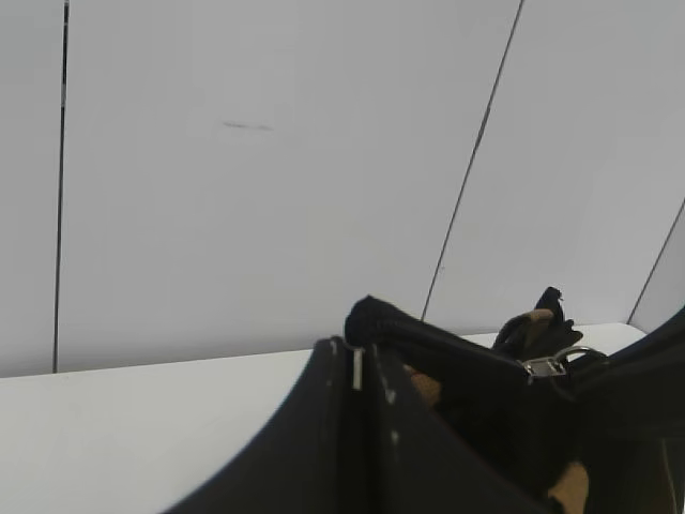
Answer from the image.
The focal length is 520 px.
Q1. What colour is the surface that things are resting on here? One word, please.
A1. White

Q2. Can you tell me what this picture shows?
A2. A dark gripper reaches over a white surface towards a black and tan item with a metal ring, in front of pale grey panels with dark seams.

Q3. So which is further, the surface at (650,131) or the surface at (178,360)? Answer in JSON.
A3. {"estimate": "surface at (650,131)"}

Q4. Ranking the surface at (168,55) and the pale panelled wall at (269,161) by distance from the camera, which comes out farther? Answer in JSON.
A4. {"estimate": "pale panelled wall at (269,161)"}

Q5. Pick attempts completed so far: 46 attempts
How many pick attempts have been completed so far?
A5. So far, 46 attempts have been completed.

